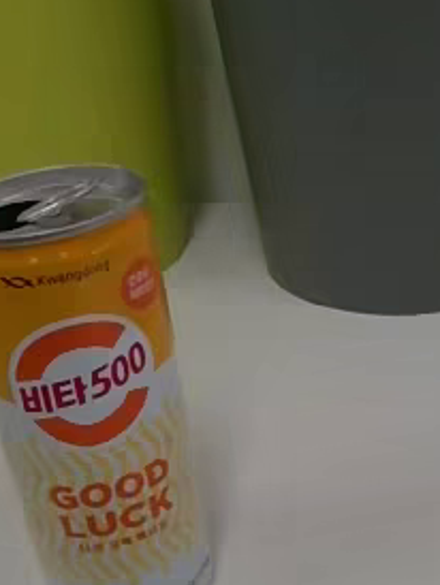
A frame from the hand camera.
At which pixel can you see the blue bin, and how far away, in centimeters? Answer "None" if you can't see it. None
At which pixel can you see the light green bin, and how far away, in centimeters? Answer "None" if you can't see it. [5, 22], 39.5 cm
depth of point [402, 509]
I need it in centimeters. 29.0
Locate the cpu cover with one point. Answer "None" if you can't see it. None
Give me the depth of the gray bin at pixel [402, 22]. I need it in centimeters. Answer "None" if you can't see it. 34.7
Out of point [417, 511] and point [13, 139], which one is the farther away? point [13, 139]
